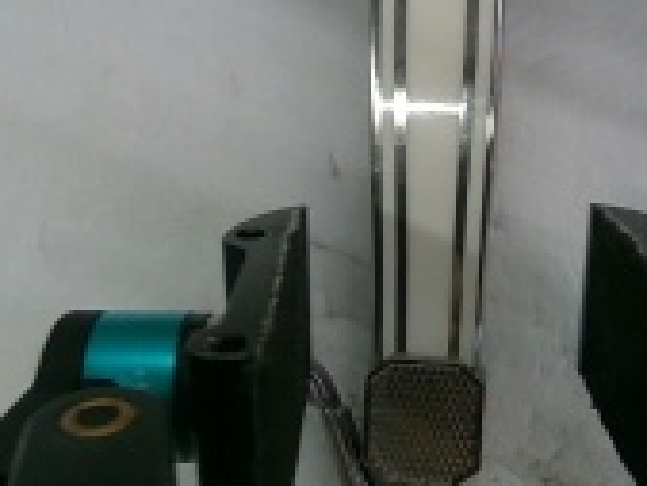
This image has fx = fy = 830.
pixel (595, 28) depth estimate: 120 mm
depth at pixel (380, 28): 105 mm
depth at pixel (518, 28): 121 mm
